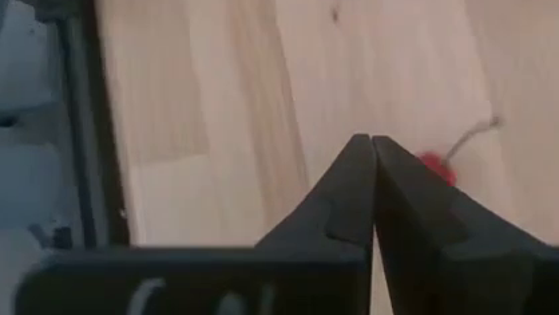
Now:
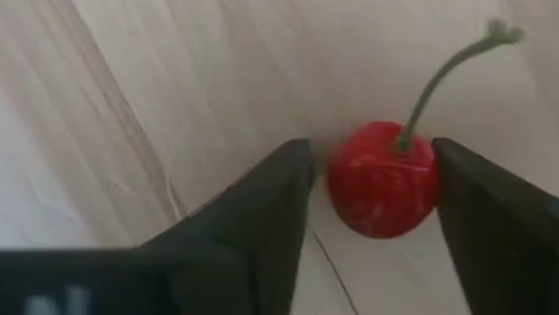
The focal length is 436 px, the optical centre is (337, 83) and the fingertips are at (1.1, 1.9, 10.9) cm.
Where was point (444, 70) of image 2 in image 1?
[464, 133]
